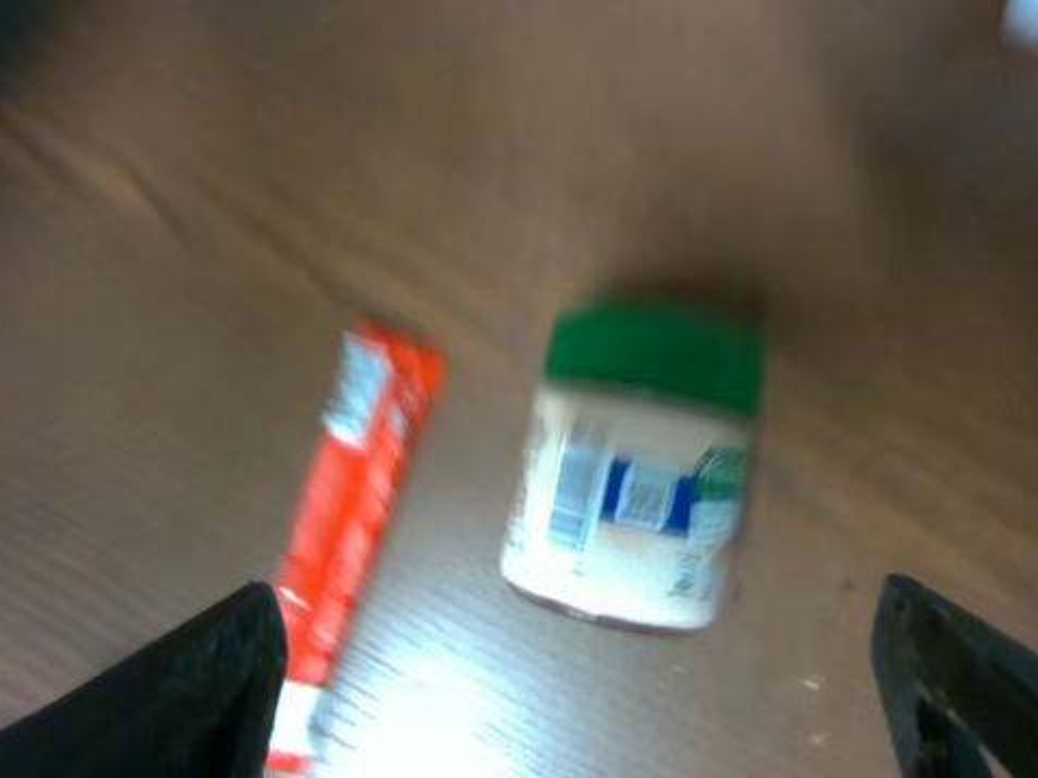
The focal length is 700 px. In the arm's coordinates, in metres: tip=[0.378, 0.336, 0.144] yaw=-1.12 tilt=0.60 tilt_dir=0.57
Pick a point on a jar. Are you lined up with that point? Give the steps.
Jar: at (634, 476)
Spot straight below the gripper: (593, 579)
Error right in the picture ≈ 0.010 m
Error up in the picture ≈ 0.026 m
Picture right, in the arm's axes = (cos(yaw), sin(yaw)) = (cos(-1.12), sin(-1.12)) = (0.436, -0.900)
Picture up, in the arm's axes = (-sin(yaw), cos(yaw)) = (0.900, 0.436)
Move = error right × picture right + error up × picture up = 0.010 × (0.436, -0.900) + 0.026 × (0.900, 0.436) = (0.028, 0.002) m
Goal = tip + move = (0.378, 0.336) + (0.028, 0.002) = (0.406, 0.338) m
Length of the move = √(0.028² + 0.002²) = 0.028 m
Lined up (within 0.02 m)? 0.028 ≥ 0.02, so no
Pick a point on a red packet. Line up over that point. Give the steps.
Red packet: at (349, 519)
Spot straight below the gripper: (593, 579)
Error right in the picture ≈ -0.088 m
Error up in the picture ≈ 0.013 m
Picture right, in the arm's axes = (cos(yaw), sin(yaw)) = (cos(-1.12), sin(-1.12)) = (0.436, -0.900)
Picture up, in the arm's axes = (-sin(yaw), cos(yaw)) = (0.900, 0.436)
Move = error right × picture right + error up × picture up = -0.088 × (0.436, -0.900) + 0.013 × (0.900, 0.436) = (-0.027, 0.085) m
Goal = tip + move = (0.378, 0.336) + (-0.027, 0.085) = (0.351, 0.421) m
Length of the move = √((-0.027)² + 0.085²) = 0.089 m
Already lined up (within 0.02 m)? 0.089 ≥ 0.02, so no
